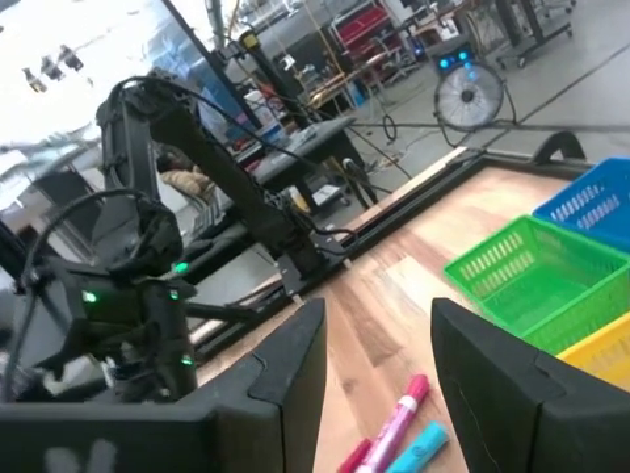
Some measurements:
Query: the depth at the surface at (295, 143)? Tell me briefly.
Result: The depth is 4.4 ft.
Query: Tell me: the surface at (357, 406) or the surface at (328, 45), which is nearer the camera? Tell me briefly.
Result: The surface at (357, 406) is closer to the camera.
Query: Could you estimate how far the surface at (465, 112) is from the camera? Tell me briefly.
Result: Depth: 11.3 ft.
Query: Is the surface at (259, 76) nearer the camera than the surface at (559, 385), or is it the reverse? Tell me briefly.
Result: The closer one is the surface at (559, 385).
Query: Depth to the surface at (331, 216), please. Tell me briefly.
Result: The camera is 11.5 ft from the surface at (331, 216).
